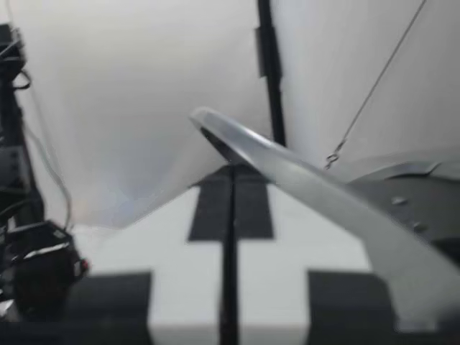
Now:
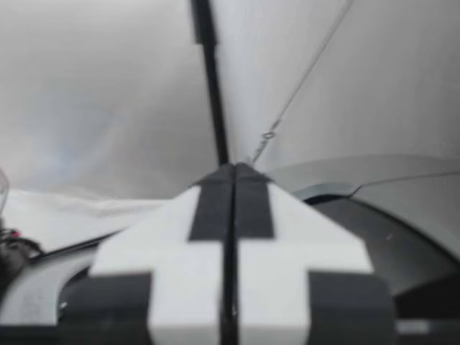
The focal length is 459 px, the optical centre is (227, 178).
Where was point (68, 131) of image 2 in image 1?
[138, 165]
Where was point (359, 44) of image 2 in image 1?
[427, 52]
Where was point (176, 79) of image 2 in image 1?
[240, 112]
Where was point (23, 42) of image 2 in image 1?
[101, 83]
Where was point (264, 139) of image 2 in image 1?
[327, 162]
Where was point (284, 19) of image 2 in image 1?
[348, 40]
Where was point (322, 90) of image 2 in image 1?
[389, 103]
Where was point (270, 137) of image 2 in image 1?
[334, 160]
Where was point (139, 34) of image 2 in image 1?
[206, 71]
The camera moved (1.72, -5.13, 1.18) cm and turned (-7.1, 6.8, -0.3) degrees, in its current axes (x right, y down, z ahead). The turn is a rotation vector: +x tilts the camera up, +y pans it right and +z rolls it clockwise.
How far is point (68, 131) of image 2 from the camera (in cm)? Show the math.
Same point in image 1: (138, 165)
Lens distortion: small
Without the rotation = (138, 165) rotated by (7.1, -6.8, 0.3) degrees = (79, 106)
Shift in y = 106 − 131 = -25 px
Pixels from centre = 106 − 178 = -72 px
Depth = (focal length × move down − pixels from centre × move ahead) ÷ shift = (459 × (-5.13) − (-72) × 1.18) ÷ (-25) = (-2354.67 − (-84.96)) ÷ (-25) = -2269.71 ÷ (-25) = 90.8 cm
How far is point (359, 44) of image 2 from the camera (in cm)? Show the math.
Same point in image 1: (427, 52)
Lens distortion: small
Without the rotation = (427, 52) rotated by (7.1, -6.8, 0.3) degrees = (373, -4)
Shift in y = -4 − 44 = -48 px
Pixels from centre = -4 − 178 = -182 px
Depth = (focal length × move down − pixels from centre × move ahead) ÷ shift = (459 × (-5.13) − (-182) × 1.18) ÷ (-48) = (-2354.67 − (-214.76)) ÷ (-48) = -2139.91 ÷ (-48) = 44.6 cm
